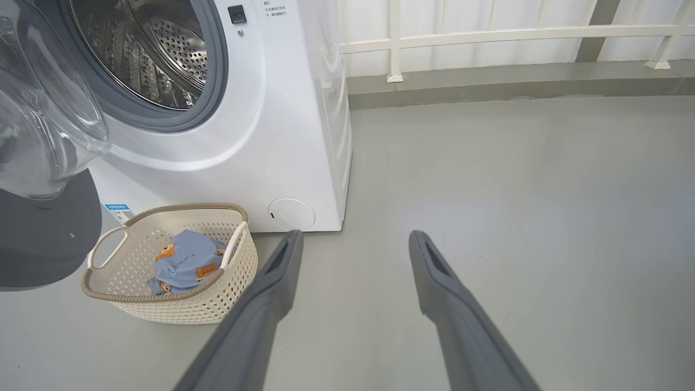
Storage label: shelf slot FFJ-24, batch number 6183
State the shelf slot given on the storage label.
The shelf slot is FFJ-24.
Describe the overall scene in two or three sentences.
A white front-loading washing machine stands with its door open on a smooth grey floor, and a cream woven-style basket holding blue and orange fabric sits in front of it. Two dark gripper fingers reach in from the bottom of the view. A pale railing runs along a low ledge in the background.
i need the depth for the point at (554, 355)
It's 40.3 cm away.
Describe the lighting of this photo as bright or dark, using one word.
Bright
How far into the scene is the point at (342, 344), counting from the camera?
The depth is 46.0 cm.
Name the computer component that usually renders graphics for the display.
The graphics processing unit (GPU)
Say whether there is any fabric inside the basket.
Yes, there is.
